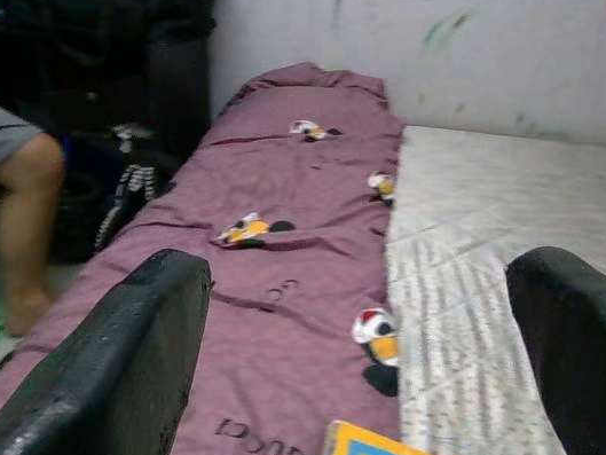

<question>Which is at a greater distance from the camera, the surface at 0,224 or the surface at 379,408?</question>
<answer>surface at 0,224</answer>
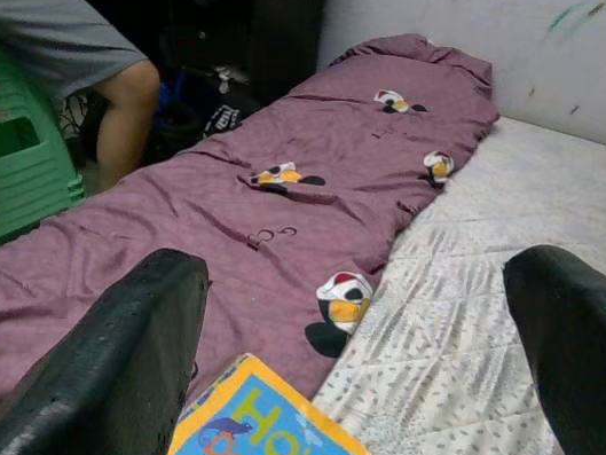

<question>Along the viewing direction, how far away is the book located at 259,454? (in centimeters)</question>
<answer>40.9</answer>
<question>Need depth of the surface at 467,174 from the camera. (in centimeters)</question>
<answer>95.9</answer>
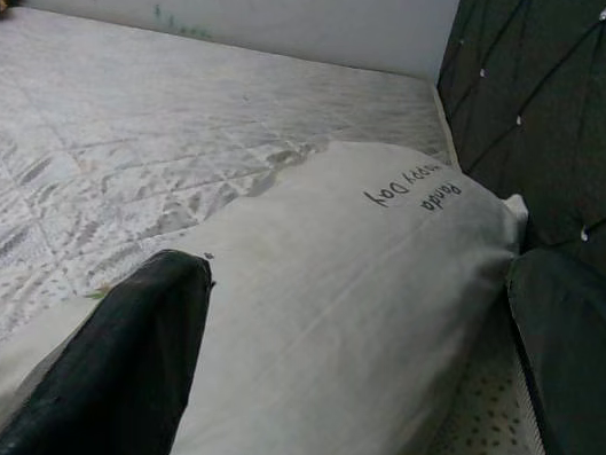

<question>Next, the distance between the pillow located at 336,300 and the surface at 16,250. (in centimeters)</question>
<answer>44.7</answer>
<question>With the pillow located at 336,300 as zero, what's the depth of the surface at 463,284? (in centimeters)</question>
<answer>6.2</answer>
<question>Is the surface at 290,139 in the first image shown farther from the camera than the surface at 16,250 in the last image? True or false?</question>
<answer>True</answer>
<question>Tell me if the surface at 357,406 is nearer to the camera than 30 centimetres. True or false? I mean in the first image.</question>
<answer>False</answer>
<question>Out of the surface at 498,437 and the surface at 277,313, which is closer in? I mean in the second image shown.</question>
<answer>surface at 498,437</answer>
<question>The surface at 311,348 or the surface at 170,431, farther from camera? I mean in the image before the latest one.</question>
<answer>surface at 311,348</answer>
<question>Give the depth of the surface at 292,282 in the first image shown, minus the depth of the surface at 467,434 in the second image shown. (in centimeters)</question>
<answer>21.2</answer>
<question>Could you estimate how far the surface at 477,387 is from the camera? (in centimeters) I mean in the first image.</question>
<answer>54.8</answer>
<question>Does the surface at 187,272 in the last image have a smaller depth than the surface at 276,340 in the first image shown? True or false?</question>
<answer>True</answer>
